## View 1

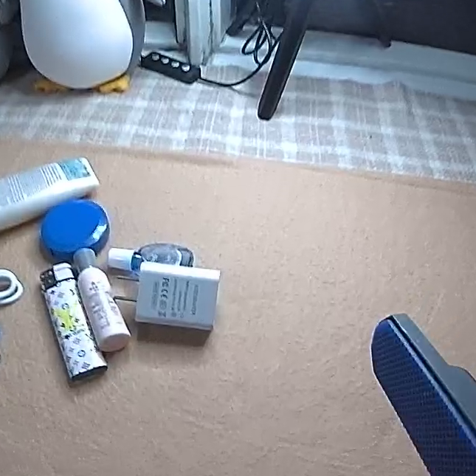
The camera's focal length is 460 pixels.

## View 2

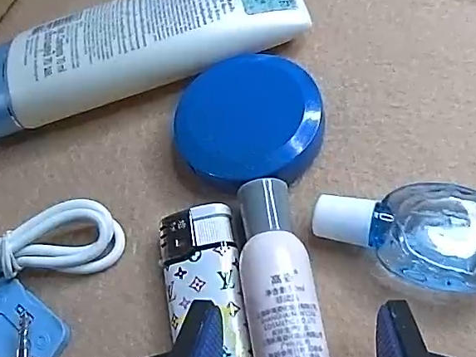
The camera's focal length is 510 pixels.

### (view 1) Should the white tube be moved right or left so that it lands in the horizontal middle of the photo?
right

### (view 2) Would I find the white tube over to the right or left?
left

